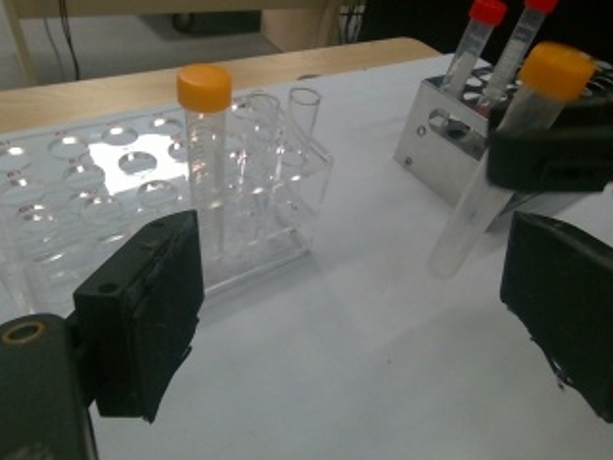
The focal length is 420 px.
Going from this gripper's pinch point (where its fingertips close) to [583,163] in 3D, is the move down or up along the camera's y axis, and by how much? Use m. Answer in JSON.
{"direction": "up", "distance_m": 0.025}

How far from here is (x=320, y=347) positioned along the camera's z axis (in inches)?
8.77

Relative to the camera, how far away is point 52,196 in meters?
0.174

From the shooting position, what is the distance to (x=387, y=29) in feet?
4.556

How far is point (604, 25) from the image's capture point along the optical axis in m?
0.875

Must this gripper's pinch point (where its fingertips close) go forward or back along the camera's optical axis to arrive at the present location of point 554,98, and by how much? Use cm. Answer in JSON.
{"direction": "forward", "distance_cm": 3.1}

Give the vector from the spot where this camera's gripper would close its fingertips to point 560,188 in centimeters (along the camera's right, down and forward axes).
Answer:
(8.2, -1.7, 3.9)

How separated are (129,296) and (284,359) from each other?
15.8 cm

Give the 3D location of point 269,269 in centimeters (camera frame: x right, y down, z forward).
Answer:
(-2.3, 2.4, 25.6)

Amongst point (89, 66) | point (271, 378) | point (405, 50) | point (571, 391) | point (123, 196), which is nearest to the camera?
point (123, 196)

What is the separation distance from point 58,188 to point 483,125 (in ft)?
0.839

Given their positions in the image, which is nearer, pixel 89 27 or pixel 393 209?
pixel 393 209

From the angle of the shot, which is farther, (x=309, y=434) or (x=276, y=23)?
(x=276, y=23)

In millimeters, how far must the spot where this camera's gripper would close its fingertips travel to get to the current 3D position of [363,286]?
151

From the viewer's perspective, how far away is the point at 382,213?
12.18 inches

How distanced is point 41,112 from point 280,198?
267 mm

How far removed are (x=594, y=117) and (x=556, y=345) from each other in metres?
0.130

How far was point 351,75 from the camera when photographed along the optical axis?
0.468 meters

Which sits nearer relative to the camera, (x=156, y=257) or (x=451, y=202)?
(x=156, y=257)

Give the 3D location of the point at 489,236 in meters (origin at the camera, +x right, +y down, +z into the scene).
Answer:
(0.137, 0.005, 0.310)

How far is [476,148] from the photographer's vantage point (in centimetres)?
29.8

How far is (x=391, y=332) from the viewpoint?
0.236 m

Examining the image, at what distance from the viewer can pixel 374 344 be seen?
0.752 ft

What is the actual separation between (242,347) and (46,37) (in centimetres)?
215.9

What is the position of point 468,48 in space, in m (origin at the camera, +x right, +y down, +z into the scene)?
(0.112, -0.126, 0.286)

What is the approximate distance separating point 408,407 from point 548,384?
86 millimetres

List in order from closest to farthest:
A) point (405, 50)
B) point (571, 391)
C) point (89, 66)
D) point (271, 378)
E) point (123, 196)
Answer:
point (123, 196) → point (271, 378) → point (571, 391) → point (405, 50) → point (89, 66)
